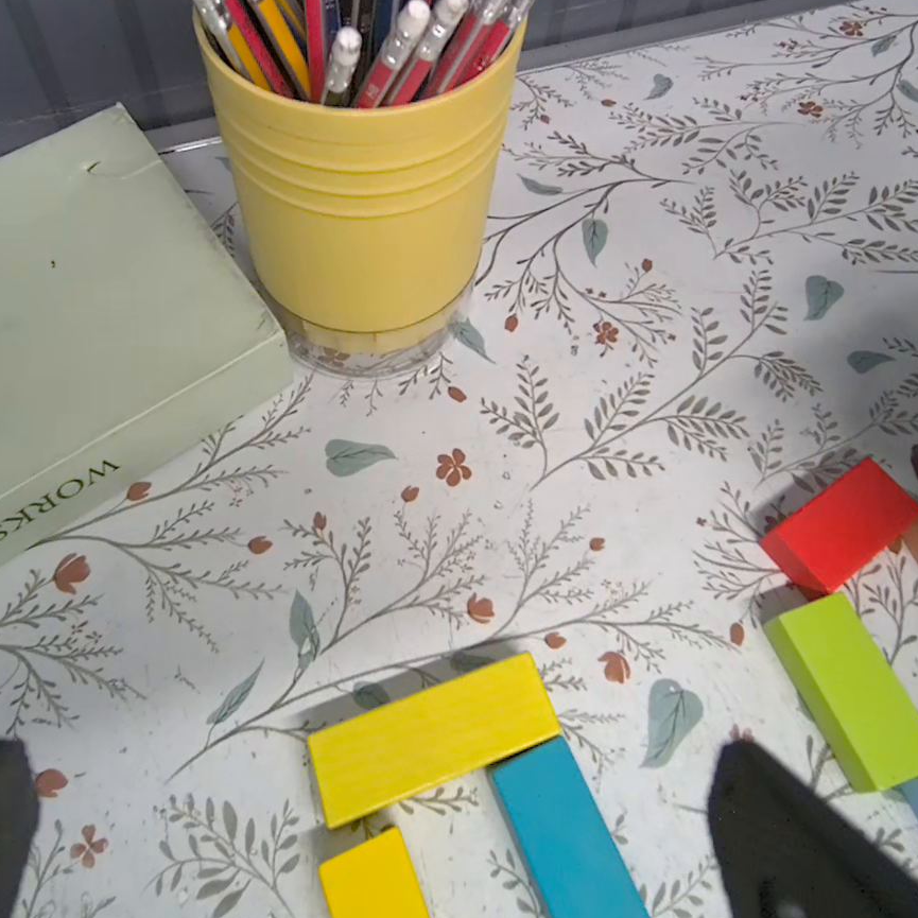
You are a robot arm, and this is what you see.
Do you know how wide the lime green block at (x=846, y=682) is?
3.3 cm
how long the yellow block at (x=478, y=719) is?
8.8 cm
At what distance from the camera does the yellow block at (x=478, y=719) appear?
26.2 cm
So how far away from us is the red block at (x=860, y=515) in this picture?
29.8 cm
